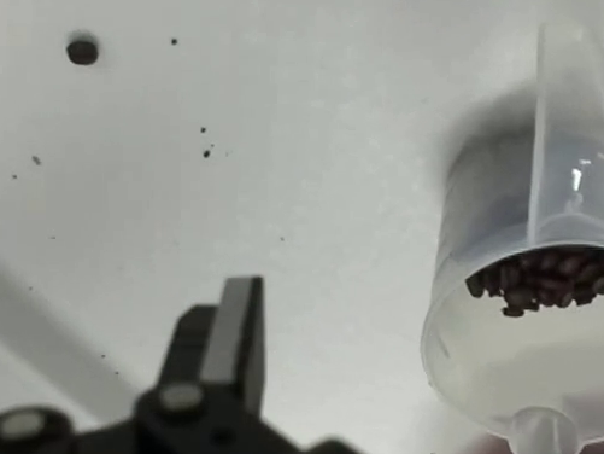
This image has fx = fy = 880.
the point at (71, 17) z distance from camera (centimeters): 31.9
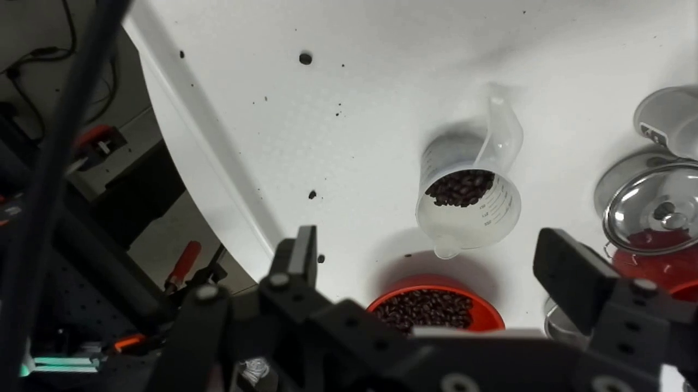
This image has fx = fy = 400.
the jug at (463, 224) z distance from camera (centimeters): 37.9
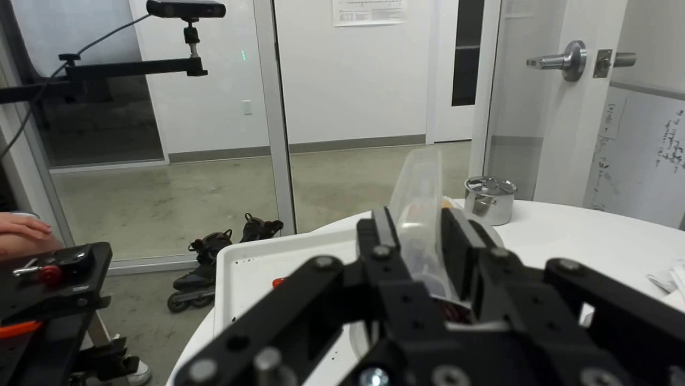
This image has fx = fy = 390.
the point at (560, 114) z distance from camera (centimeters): 105.3
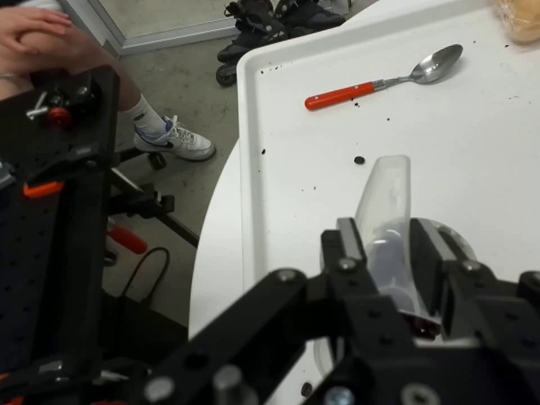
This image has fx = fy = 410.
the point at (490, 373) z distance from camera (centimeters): 8.4
